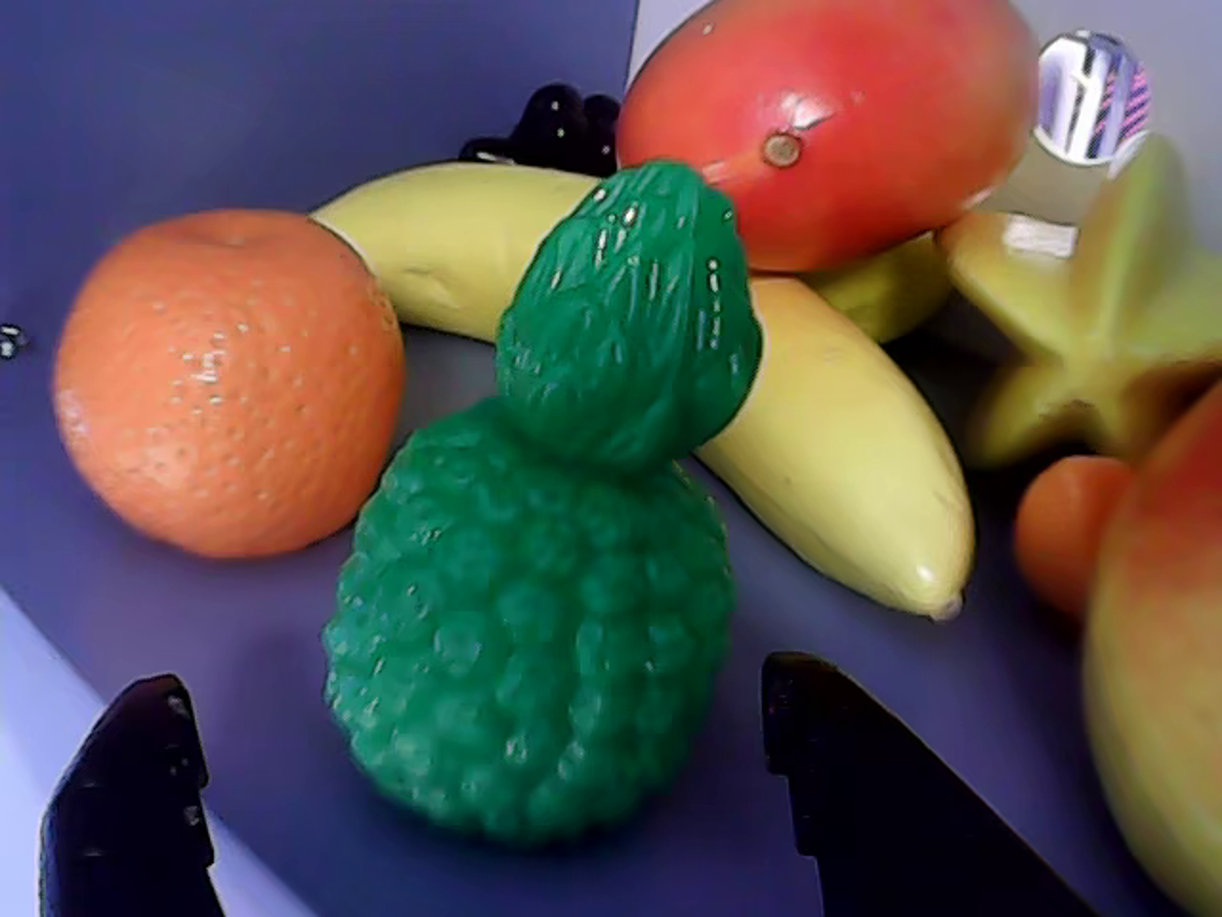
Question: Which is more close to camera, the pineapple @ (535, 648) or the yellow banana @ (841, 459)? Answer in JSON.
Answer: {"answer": "pineapple"}

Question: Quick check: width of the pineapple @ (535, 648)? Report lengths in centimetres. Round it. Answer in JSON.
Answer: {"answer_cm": 3}

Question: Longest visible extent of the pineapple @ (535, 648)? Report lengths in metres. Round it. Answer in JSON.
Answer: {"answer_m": 0.07}

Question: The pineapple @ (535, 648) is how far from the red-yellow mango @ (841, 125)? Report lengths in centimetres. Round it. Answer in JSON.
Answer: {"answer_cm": 10}

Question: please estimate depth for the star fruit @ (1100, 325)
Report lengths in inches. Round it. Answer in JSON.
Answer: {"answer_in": 7}

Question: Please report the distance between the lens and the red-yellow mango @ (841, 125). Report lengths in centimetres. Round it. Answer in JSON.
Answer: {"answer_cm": 18}

